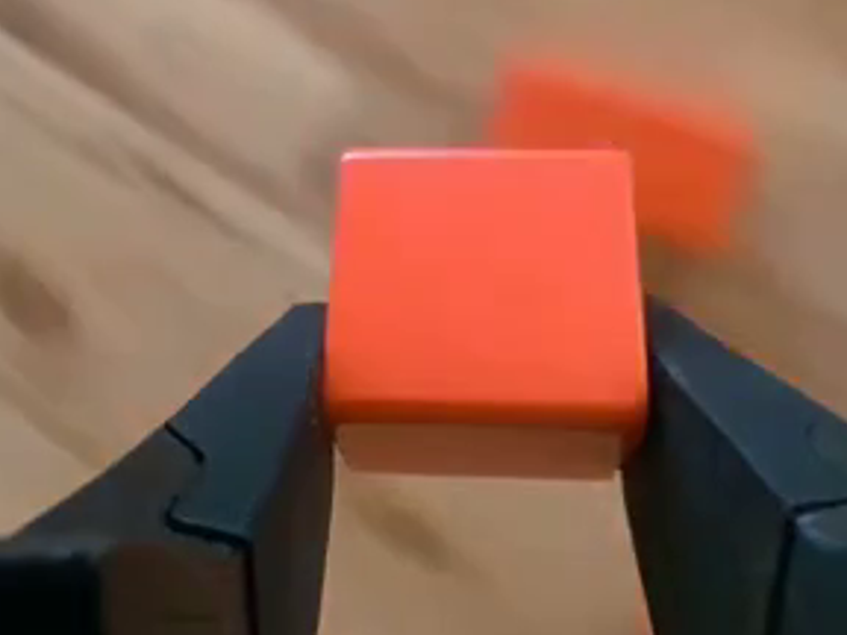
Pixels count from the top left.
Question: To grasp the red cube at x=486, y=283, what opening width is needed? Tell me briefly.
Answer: Maybe 1.1 inches.

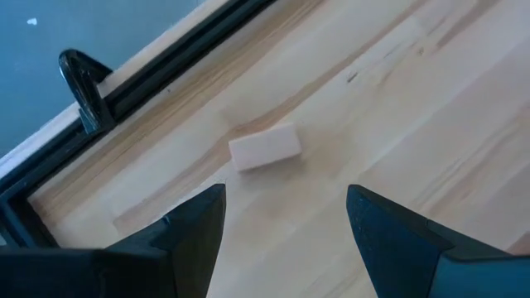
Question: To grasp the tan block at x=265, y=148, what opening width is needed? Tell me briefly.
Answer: Maybe 1.2 inches.

